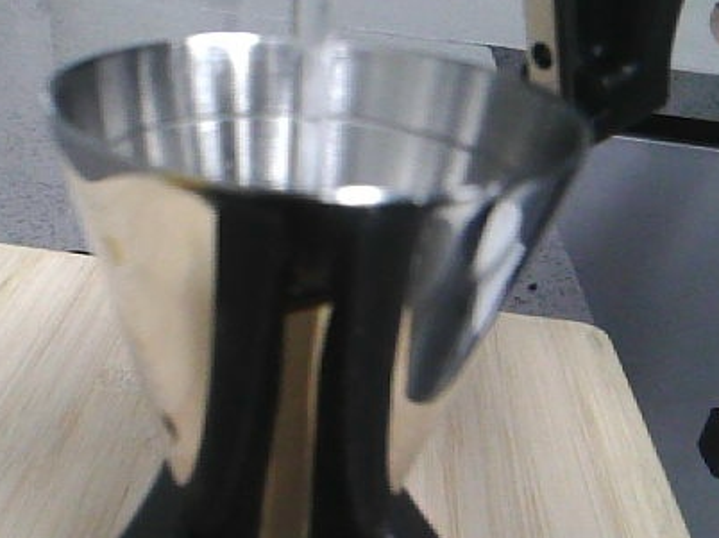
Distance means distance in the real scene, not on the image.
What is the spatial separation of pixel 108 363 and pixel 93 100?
18.3cm

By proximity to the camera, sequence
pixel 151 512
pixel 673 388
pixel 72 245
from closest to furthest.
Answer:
pixel 151 512 < pixel 72 245 < pixel 673 388

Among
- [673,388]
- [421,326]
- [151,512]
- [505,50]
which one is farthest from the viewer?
[673,388]

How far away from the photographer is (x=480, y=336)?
3.07 inches

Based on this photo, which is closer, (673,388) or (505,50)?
(505,50)

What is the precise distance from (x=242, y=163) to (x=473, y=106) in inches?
1.05

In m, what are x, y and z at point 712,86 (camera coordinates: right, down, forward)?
(0.293, -0.152, 0.773)

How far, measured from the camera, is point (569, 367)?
0.29m

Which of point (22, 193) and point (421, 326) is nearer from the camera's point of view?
point (421, 326)

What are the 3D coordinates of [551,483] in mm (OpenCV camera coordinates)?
(51, 57, 241)

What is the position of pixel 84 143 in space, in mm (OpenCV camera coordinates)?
(-21, -9, 65)

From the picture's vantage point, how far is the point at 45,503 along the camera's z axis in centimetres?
20.6

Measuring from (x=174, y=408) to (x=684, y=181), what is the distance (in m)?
0.80

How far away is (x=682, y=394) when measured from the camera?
0.90m

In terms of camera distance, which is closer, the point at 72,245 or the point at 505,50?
the point at 72,245

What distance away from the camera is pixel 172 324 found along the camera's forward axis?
0.07 metres

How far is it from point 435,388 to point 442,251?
1.8cm

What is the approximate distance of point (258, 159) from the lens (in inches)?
4.04

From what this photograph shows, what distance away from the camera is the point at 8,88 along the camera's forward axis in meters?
0.50

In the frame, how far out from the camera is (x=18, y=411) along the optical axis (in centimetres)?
23.3

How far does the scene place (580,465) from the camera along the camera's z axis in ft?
0.82
